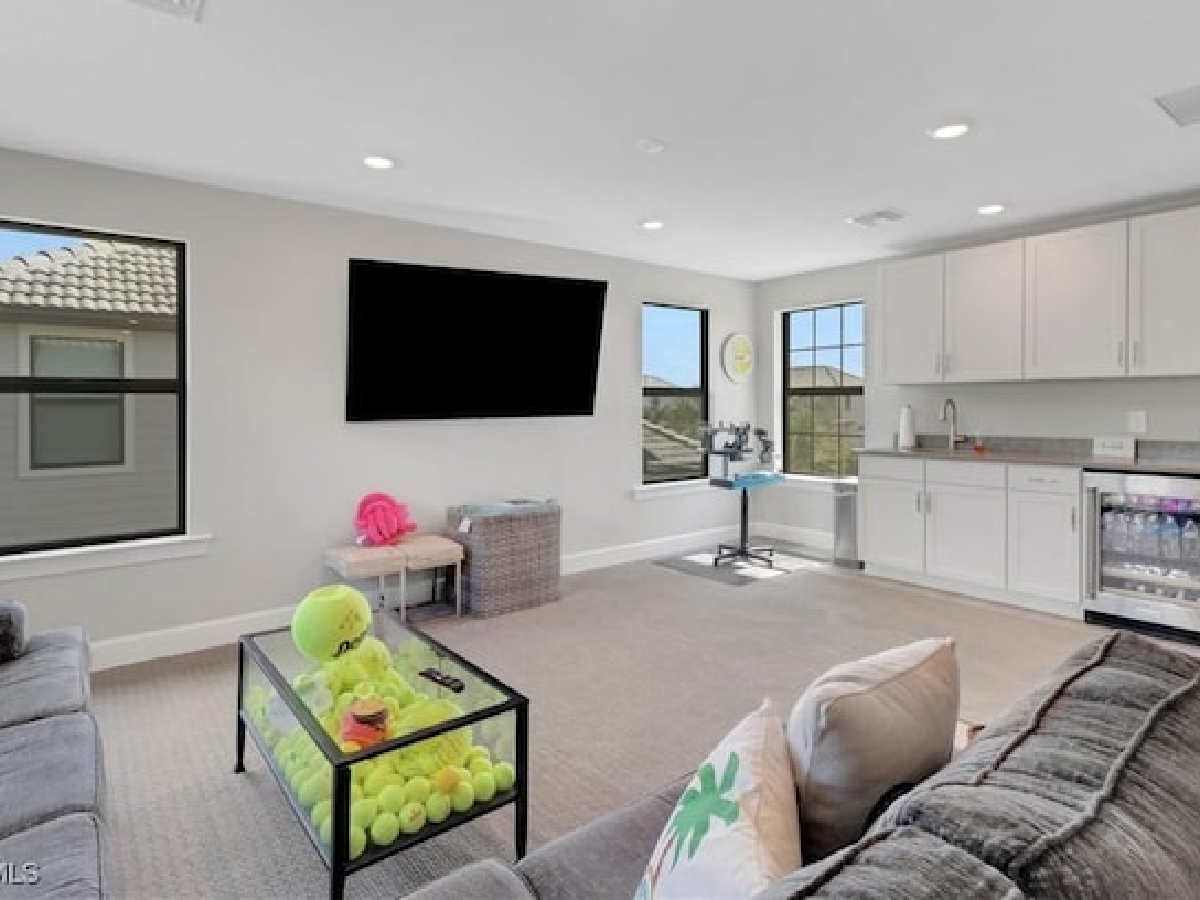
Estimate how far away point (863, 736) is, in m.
0.944
